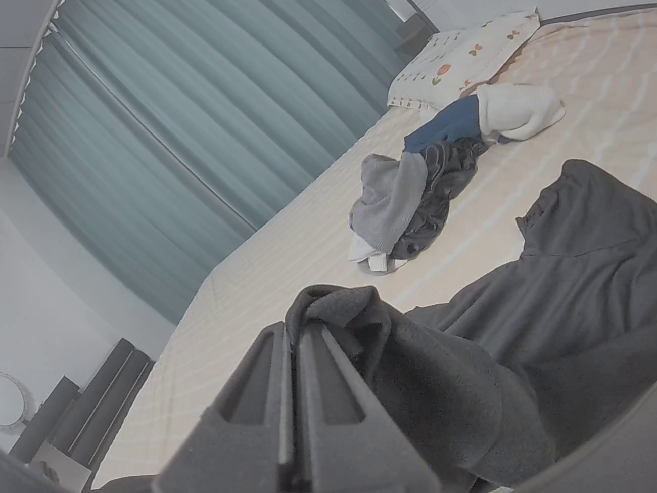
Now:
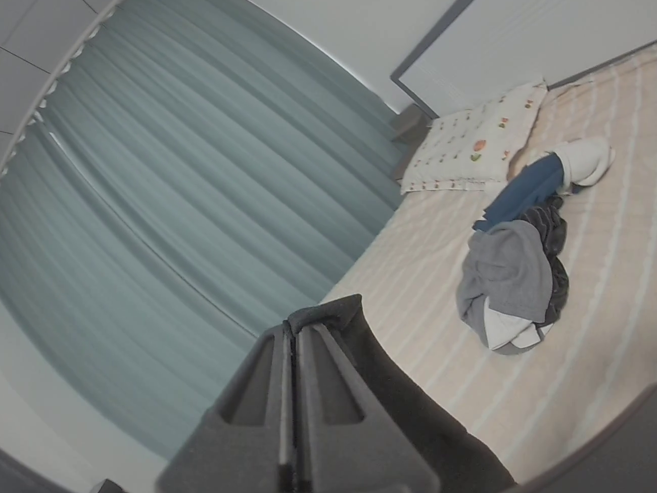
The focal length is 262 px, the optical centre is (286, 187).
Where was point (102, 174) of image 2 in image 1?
[115, 75]
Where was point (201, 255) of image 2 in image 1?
[202, 146]
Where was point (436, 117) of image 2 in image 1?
[436, 31]
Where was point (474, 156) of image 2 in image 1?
[435, 80]
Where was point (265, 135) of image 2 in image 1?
[263, 35]
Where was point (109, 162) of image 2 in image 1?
[120, 64]
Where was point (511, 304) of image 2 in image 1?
[361, 226]
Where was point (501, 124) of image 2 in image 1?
[473, 51]
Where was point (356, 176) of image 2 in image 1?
[351, 82]
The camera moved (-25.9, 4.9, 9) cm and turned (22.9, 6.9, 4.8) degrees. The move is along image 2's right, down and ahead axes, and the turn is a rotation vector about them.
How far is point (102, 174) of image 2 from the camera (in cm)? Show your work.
Same point in image 1: (115, 75)
Lens distortion: too large to triangulate
Estimated depth ≈ 158.6 cm
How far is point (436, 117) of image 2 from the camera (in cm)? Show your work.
Same point in image 1: (436, 31)
Lens distortion: too large to triangulate
Estimated depth ≈ 126.4 cm
